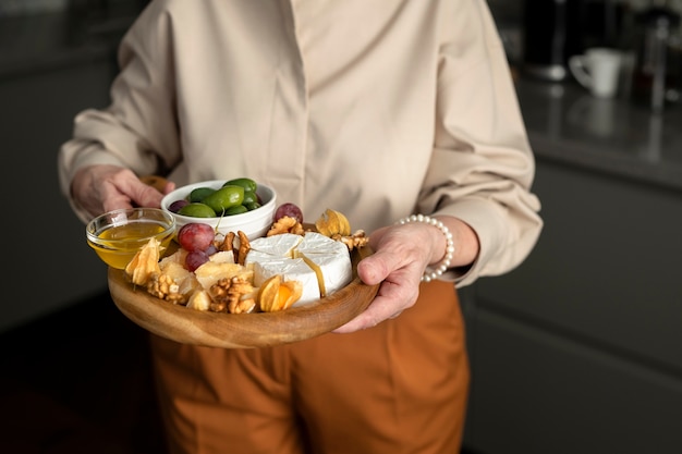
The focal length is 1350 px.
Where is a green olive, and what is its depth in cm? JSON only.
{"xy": [224, 198], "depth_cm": 135.3}
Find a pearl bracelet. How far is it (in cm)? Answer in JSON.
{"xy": [448, 245], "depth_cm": 139.8}
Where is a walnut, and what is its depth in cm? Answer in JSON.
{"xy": [232, 295], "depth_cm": 122.4}
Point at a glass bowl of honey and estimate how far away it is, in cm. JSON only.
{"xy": [129, 233], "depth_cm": 135.8}
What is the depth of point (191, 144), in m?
1.497
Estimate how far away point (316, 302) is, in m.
1.253
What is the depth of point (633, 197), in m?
1.933
